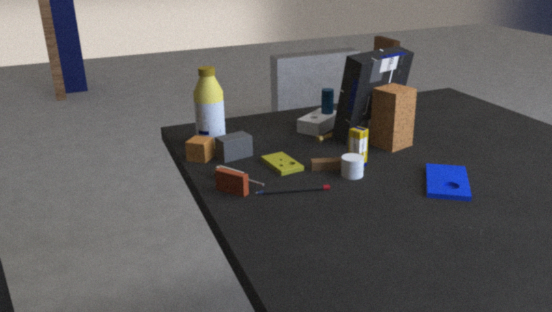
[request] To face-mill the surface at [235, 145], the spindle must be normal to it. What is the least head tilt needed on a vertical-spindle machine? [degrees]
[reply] 90
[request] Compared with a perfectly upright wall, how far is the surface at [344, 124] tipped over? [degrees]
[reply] 0
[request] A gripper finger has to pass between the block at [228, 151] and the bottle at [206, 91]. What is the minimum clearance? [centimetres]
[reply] 3.5
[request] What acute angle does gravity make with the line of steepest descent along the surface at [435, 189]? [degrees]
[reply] 90
